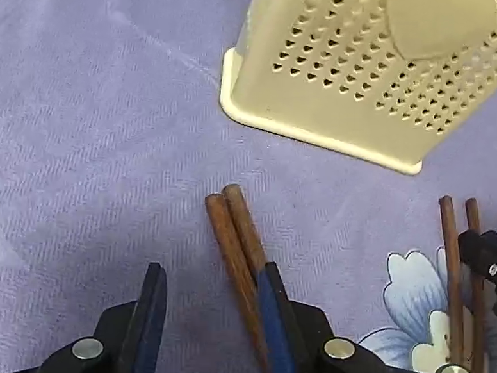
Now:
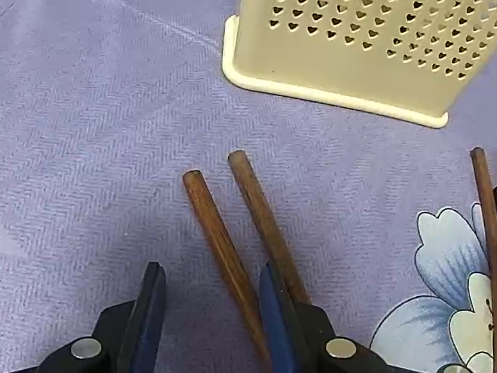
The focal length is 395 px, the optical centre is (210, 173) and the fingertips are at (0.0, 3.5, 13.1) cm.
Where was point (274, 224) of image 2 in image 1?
[262, 255]
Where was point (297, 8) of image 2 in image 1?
[301, 55]
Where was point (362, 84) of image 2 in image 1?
[348, 130]
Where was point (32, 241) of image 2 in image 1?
[34, 254]
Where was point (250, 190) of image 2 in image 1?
[243, 223]
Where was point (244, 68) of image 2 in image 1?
[242, 103]
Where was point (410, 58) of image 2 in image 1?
[396, 111]
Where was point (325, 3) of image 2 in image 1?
[327, 54]
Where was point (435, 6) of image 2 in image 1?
[427, 67]
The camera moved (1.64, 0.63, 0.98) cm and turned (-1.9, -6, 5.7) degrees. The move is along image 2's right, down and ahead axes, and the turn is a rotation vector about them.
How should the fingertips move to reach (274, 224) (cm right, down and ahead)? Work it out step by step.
Same point in image 1: (262, 255)
Lens distortion: small
Corrected for the turn = (262, 255) rotated by (1.9, 6, -5.7) degrees = (312, 235)
Disparity in x = 312 - 274 = 38 px
Pixels from centre = 312 - 210 = 102 px
Depth = (focal length * move right - pixels from centre * move ahead) / disparity = (395 * 1.64 - 102 * 0.98) / 38 = (647.8 - 99.96) / 38 = 547.84 / 38 = 14.4 cm
Right of the camera = (x - centre x) * depth / focal length = (274 - 210) * 14.4 / 395 = 2.3 cm
Down from the camera = (y - centre y) * depth / focal length = (224 - 173) * 14.4 / 395 = 1.9 cm
From the fingertips = (right, down, depth) - fingertips = (2.3, 1.9, 14.4) - (0.0, 3.5, 13.1) = (2.3, -1.6, 1.3) cm
Is that point where the fingertips would close? no
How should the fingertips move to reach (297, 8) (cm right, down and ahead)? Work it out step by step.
Same point in image 1: (301, 55)
Lens distortion: too large to triangulate
Estimated depth: about 15.1 cm
Right of the camera: about 3.6 cm
Down from the camera: about -6.9 cm
From the fingertips = (right, down, depth) - fingertips = (3.6, -6.9, 15.1) - (0.0, 3.5, 13.1) = (3.6, -10.4, 2.0) cm
Is that point where the fingertips would close? no
